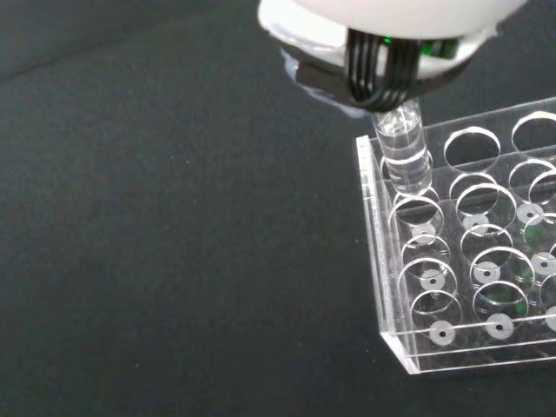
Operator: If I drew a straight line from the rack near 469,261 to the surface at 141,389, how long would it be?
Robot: 17.5 cm.
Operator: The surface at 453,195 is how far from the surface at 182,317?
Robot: 15.4 cm.
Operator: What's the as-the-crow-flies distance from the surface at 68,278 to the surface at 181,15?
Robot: 20.8 cm.
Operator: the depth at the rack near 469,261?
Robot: 24.8 cm.
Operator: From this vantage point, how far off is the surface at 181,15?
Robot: 39.7 cm.
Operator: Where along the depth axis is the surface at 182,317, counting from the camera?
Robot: 28.5 cm.
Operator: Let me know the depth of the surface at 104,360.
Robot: 28.9 cm.
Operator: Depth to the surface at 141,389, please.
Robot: 27.5 cm.
